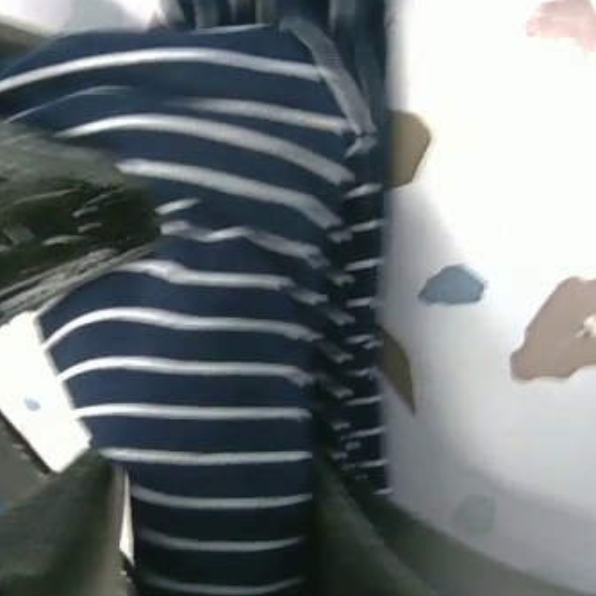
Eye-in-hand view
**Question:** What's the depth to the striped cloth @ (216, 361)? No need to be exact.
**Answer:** The depth is 103 millimeters.

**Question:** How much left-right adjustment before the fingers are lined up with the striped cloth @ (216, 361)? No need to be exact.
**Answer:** 2 millimeters right, roughly.

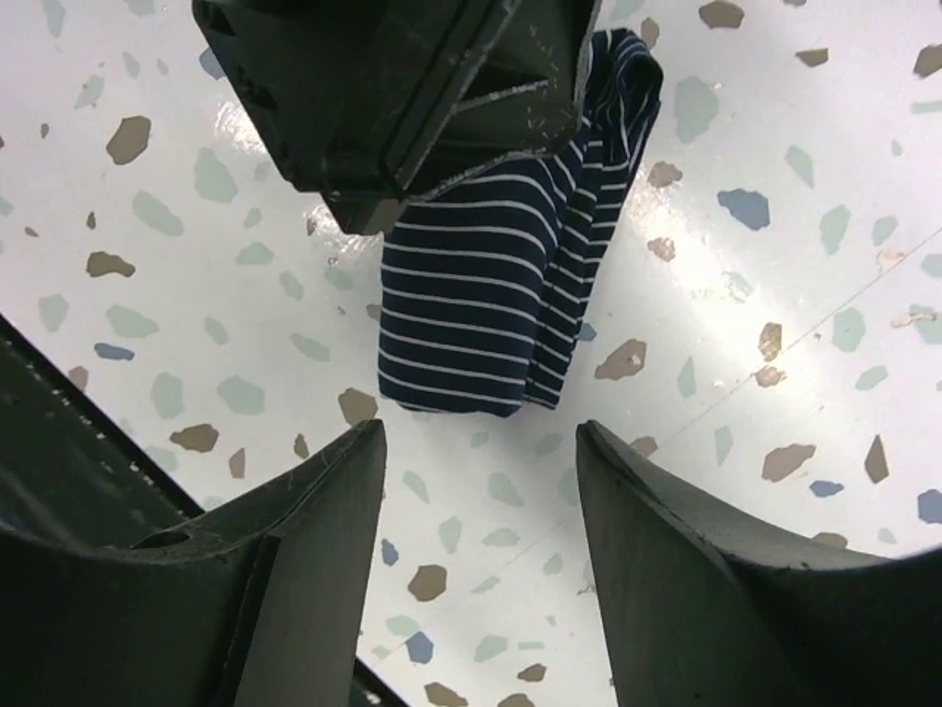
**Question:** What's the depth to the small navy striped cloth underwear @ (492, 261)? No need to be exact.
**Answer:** The depth is 171 millimeters.

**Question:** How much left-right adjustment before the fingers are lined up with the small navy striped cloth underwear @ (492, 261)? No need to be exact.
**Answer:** 4 millimeters right, roughly.

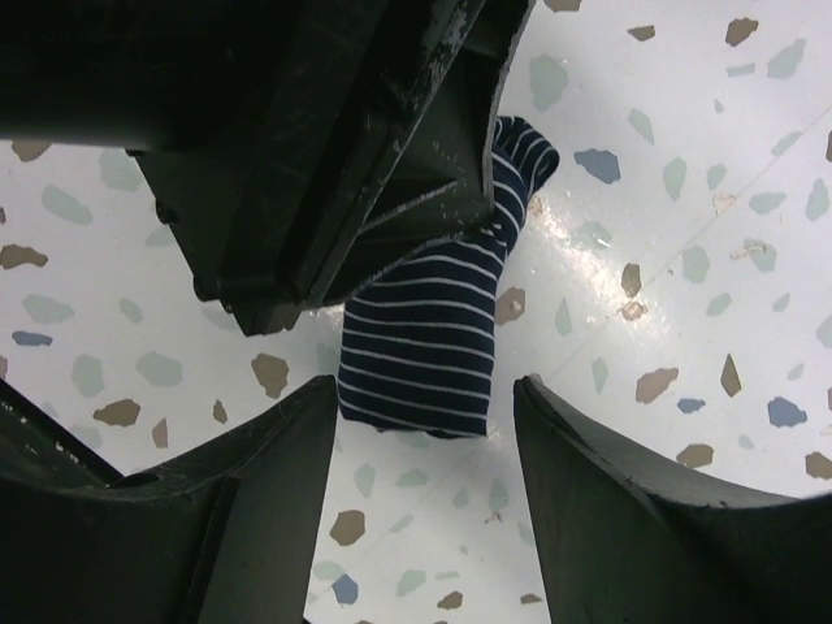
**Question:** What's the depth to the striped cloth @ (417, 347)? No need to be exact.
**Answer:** The depth is 160 millimeters.

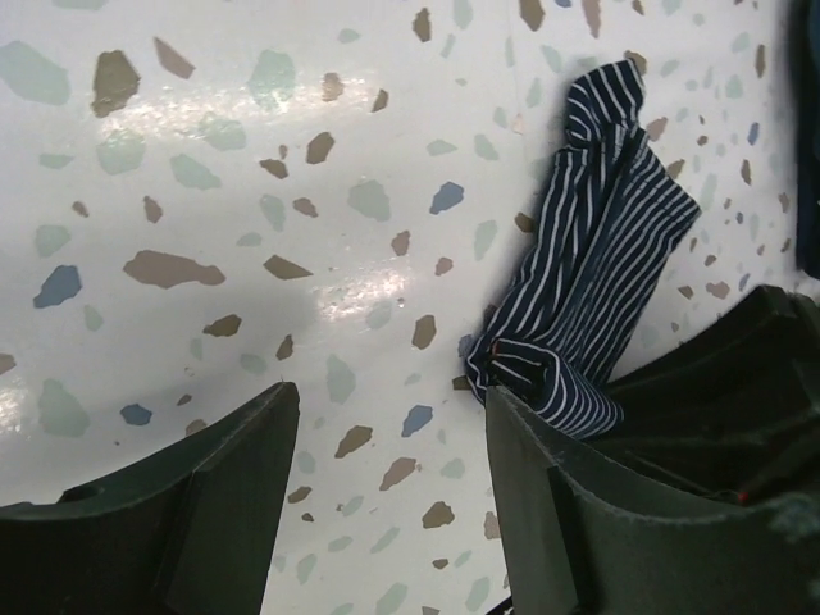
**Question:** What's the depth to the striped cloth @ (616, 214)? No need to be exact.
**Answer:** The depth is 268 millimeters.

